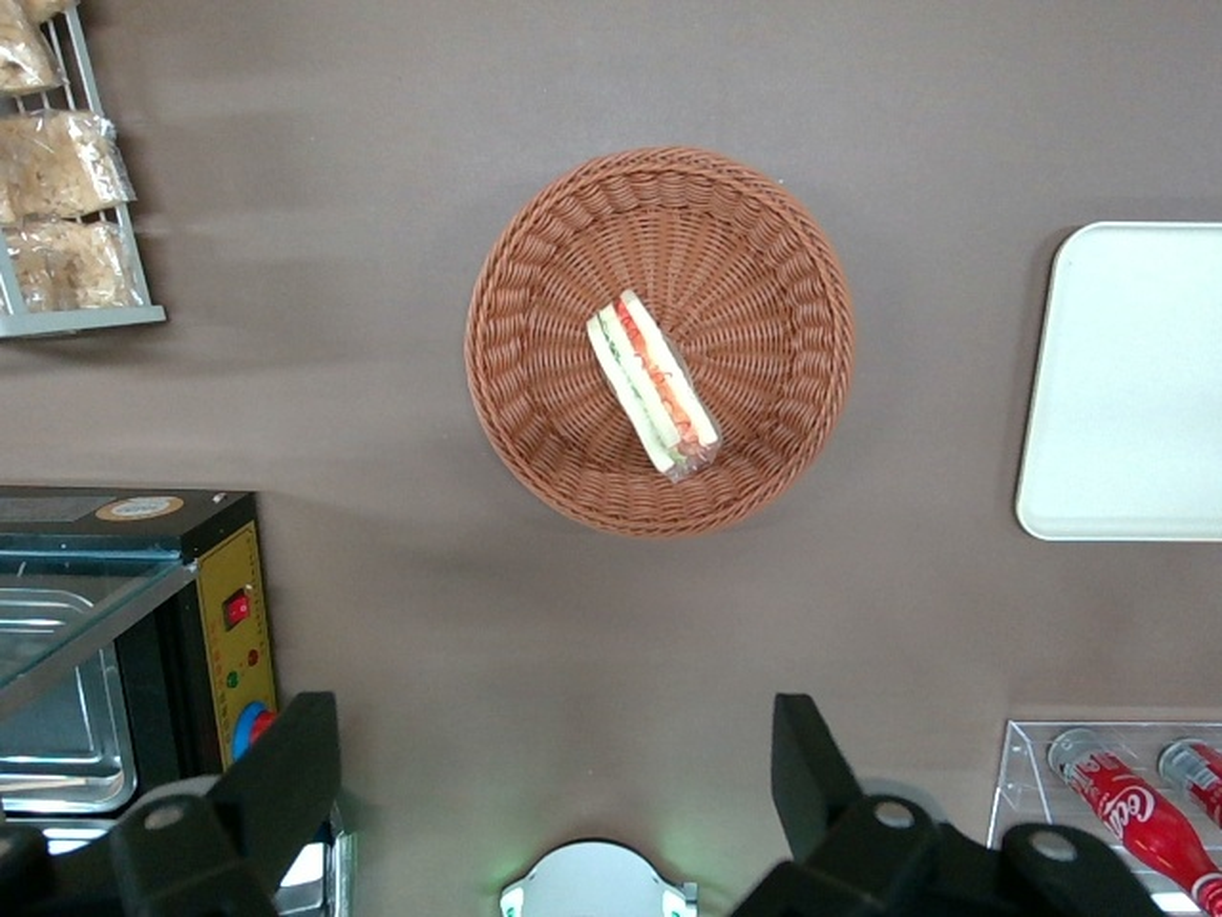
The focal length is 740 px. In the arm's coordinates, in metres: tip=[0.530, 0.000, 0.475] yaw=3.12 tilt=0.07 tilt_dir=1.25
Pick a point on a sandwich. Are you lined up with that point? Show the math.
Sandwich: at (676, 430)
Where the gripper would land: (609, 401)
Offset right in the image ≈ 0.048 m
Offset up in the image ≈ -0.006 m
Image right, in the arm's axes = (cos(yaw), sin(yaw)) = (cos(3.12), sin(3.12)) = (-1.000, 0.022)
Image up, in the arm's axes = (-sin(yaw), cos(yaw)) = (-0.022, -1.000)
Move = offset right × image right + offset up × image up = 0.048 × (-1.000, 0.022) + (-0.006) × (-0.022, -1.000) = (-0.048, 0.007) m
New position = tip + move = (0.530, 0.000) + (-0.048, 0.007) = (0.482, 0.007) m
Length of the move = √((-0.048)² + 0.007²) = 0.049 m
Lined up (within 0.02 m)? 0.049 ≥ 0.02, so no
